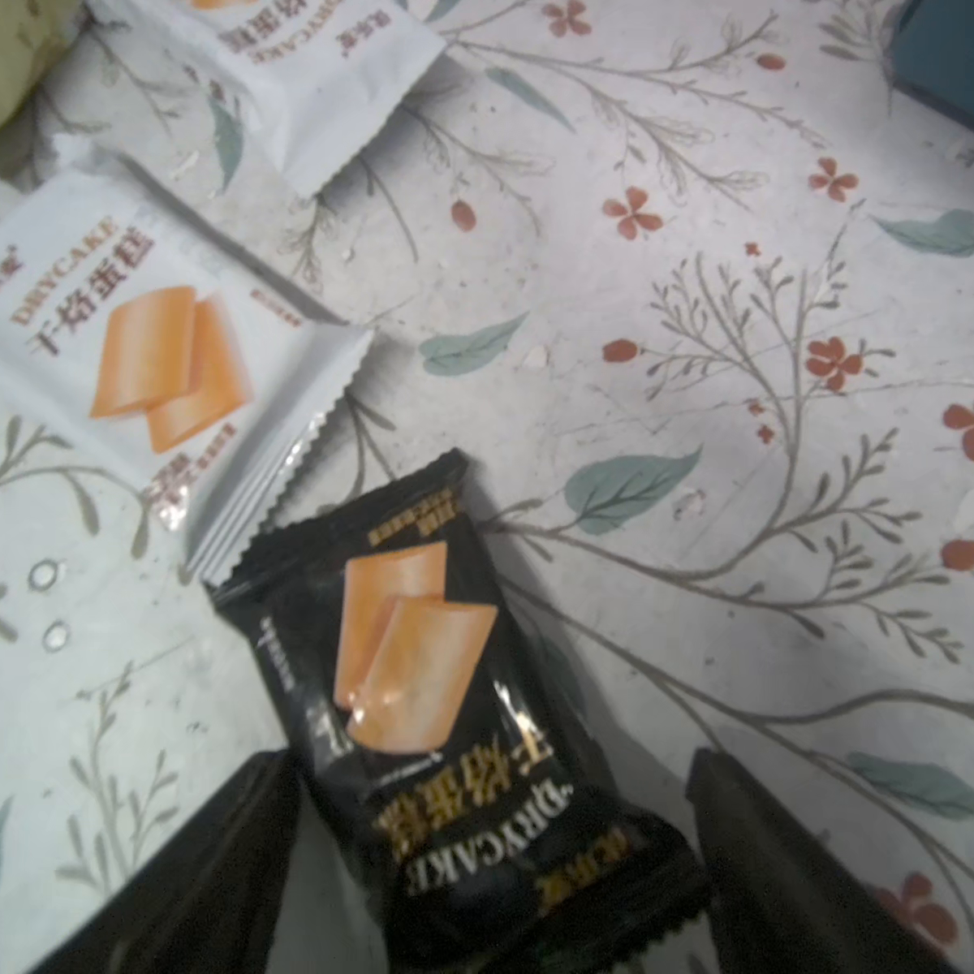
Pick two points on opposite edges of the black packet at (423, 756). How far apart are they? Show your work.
True size ≈ 4.2 cm
Edge pixels: (318, 809), (555, 692)
Size in pixels = √((555 − 318)² + (809 − 692)²) = 264 px
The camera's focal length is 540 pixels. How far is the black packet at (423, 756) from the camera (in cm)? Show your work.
Distance = focal length × true size ÷ size in pixels = 540 × 4.2 ÷ 264 = 8.6 cm
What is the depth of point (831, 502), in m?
0.120
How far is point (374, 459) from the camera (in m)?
0.118
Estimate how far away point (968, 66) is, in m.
0.138
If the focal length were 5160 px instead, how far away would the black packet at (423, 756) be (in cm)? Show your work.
Distance = focal length × true size ÷ size in pixels = 5160 × 4.2 ÷ 264 = 82.1 cm
